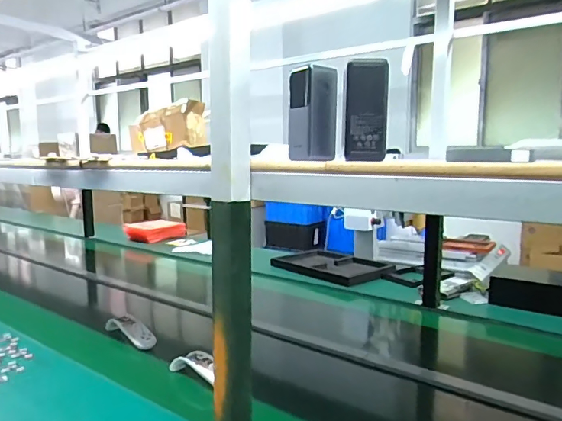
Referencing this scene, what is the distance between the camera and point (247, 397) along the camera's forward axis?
645 mm

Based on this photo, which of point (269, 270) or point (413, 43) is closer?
point (413, 43)

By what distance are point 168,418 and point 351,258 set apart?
44.13 inches

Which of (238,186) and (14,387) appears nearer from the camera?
(238,186)

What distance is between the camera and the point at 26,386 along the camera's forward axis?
2.782 ft

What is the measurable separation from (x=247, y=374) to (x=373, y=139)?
377mm

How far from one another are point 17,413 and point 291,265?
104.6cm

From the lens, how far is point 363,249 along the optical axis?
1.83 meters

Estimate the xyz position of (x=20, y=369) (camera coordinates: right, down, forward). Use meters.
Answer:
(-0.542, 0.331, 0.921)

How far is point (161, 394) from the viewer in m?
0.94

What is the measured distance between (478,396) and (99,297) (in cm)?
194.3

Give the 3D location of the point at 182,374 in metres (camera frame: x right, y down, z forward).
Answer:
(-0.207, 0.347, 0.936)

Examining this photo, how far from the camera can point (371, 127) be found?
55.0cm

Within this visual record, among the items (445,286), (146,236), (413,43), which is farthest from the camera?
(146,236)

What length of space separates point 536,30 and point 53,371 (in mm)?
2586

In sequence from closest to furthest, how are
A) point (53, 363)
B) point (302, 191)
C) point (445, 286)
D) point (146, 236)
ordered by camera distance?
1. point (302, 191)
2. point (53, 363)
3. point (445, 286)
4. point (146, 236)

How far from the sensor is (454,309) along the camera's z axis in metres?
1.33

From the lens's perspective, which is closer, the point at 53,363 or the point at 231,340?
the point at 231,340

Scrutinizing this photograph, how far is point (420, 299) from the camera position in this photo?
1.31m

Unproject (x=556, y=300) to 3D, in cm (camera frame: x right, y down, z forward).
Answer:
(79.6, 26.2, 128.2)

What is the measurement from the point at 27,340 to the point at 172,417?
20.64 inches

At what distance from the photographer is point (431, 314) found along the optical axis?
4.163ft

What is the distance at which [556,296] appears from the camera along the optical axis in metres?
1.28
